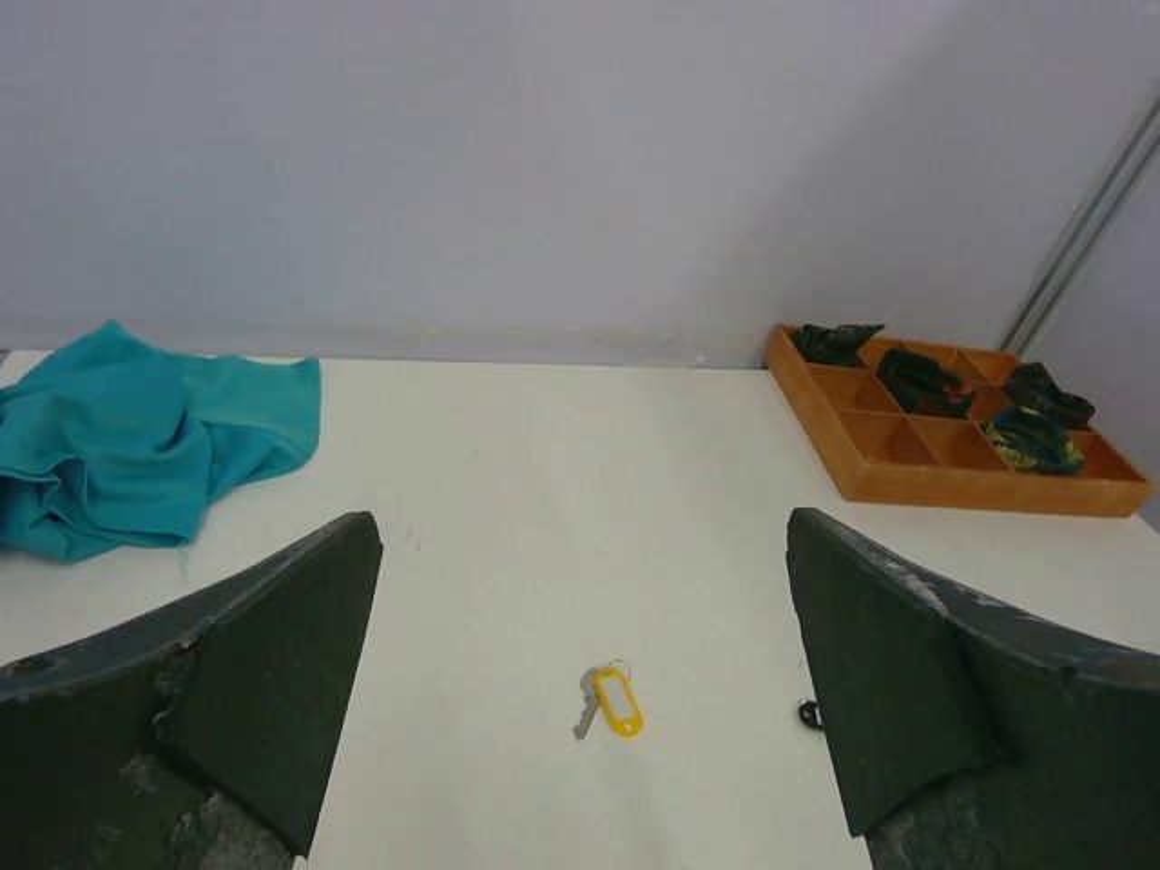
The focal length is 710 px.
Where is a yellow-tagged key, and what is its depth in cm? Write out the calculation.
Location: (618, 702)
Opposite edges: (603, 667), (633, 737)
Size in the image = √((633 − 603)² + (737 − 667)²) = 76 px
Physical size ≈ 4.8 cm
Depth = focal length × physical size ÷ size in the image = 710 × 4.8 ÷ 76 = 44.8 cm
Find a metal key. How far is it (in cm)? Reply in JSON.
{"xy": [589, 675], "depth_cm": 47.2}
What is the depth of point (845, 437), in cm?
68.4
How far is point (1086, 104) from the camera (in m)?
0.758
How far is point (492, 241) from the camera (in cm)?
68.8
